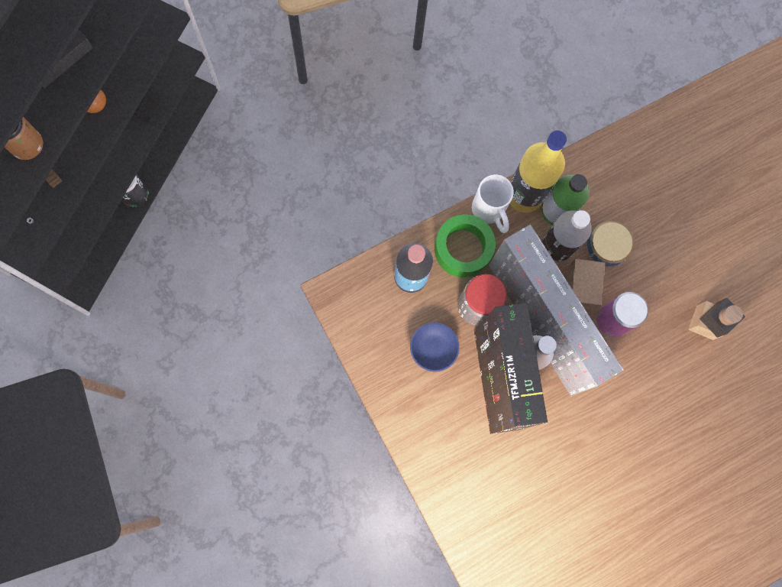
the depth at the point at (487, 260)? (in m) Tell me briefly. It's roughly 1.69 m from the lens.
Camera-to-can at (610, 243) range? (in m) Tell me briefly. The depth is 1.72 m.
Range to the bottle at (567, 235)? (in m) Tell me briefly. Roughly 1.59 m from the viewpoint.
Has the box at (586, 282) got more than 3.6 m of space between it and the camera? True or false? false
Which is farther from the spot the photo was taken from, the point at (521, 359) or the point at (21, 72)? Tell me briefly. The point at (21, 72).
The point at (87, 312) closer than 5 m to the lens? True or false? true
